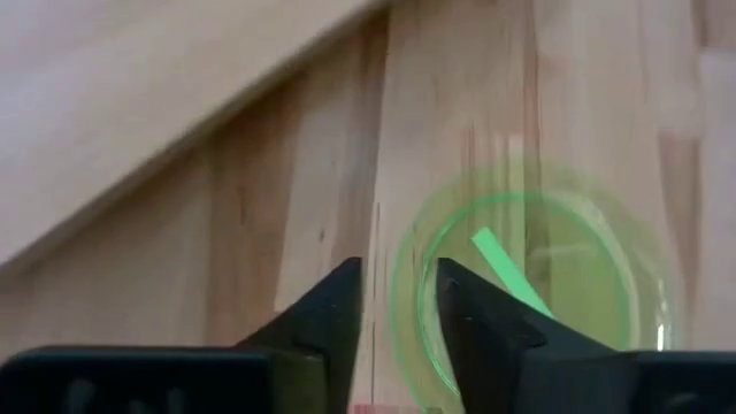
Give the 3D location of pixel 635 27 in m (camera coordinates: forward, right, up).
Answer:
(0.259, 0.187, 0.129)

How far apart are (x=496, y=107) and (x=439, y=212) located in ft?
0.255

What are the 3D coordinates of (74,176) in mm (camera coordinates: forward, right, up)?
(144, -116, 13)

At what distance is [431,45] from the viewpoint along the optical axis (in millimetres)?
232

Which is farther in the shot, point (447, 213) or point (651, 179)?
point (651, 179)

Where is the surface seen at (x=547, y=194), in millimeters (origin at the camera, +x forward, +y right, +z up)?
(222, 106, 9)

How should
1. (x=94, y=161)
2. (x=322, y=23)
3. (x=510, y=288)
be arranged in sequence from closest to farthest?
(x=94, y=161) < (x=322, y=23) < (x=510, y=288)

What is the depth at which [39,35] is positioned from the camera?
5.88 inches

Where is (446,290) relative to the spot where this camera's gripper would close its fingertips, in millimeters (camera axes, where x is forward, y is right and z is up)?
(-17, 9, -1)

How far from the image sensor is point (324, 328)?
2.54 inches

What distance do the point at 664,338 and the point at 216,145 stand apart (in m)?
0.276

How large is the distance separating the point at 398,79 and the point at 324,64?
0.044m

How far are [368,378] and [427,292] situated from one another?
0.053 metres

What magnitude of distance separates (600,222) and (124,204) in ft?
0.871

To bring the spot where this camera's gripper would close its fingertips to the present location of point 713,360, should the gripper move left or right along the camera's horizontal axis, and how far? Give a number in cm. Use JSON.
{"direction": "right", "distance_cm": 2.3}

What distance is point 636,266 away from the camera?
0.727ft

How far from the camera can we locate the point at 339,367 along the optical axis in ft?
0.221

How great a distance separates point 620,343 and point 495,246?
0.091m

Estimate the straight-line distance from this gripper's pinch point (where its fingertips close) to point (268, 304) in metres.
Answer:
0.102

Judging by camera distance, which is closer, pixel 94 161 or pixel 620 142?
pixel 94 161

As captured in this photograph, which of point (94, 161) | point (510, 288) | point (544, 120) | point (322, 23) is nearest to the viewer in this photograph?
point (94, 161)

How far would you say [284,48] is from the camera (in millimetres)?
168

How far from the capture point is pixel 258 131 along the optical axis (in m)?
0.203

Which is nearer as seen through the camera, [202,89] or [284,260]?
[202,89]

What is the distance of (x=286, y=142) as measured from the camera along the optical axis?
205 millimetres

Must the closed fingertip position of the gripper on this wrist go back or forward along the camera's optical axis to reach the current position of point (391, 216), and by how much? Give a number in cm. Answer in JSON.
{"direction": "forward", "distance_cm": 9.6}

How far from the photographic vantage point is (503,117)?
0.229m
